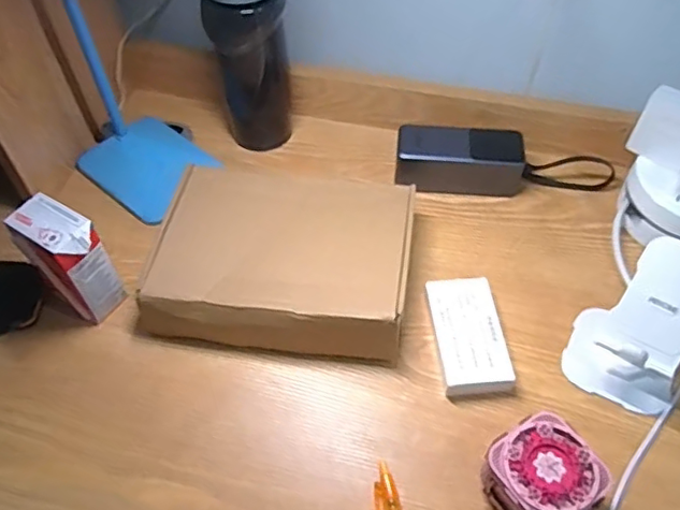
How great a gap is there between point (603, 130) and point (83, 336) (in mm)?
556

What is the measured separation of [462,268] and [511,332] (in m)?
0.080

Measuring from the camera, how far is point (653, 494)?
1.498ft

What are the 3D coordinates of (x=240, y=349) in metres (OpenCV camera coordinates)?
(-0.090, 0.085, 0.538)

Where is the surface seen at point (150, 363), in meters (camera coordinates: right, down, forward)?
(-0.166, 0.095, 0.521)

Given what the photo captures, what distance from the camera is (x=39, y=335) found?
536 mm

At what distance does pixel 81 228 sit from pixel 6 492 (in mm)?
217

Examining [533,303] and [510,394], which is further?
[533,303]

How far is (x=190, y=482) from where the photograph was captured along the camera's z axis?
18.16 inches

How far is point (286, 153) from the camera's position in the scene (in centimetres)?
69.5

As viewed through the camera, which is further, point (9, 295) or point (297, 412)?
point (9, 295)

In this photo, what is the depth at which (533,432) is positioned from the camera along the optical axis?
0.426m

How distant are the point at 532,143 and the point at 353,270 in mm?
263

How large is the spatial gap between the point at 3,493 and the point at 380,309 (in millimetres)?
332

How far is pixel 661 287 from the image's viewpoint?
45.0 cm

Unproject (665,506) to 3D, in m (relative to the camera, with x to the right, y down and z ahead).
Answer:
(0.244, 0.188, 0.452)

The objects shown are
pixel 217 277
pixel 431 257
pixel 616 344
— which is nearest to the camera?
pixel 616 344

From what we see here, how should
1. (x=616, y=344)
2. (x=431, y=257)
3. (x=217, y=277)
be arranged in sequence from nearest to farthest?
(x=616, y=344) → (x=217, y=277) → (x=431, y=257)

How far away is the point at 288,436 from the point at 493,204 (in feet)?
1.057

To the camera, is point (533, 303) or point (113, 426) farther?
point (533, 303)

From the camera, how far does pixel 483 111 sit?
655mm

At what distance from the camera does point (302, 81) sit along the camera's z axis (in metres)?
0.685

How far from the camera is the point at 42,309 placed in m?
0.542
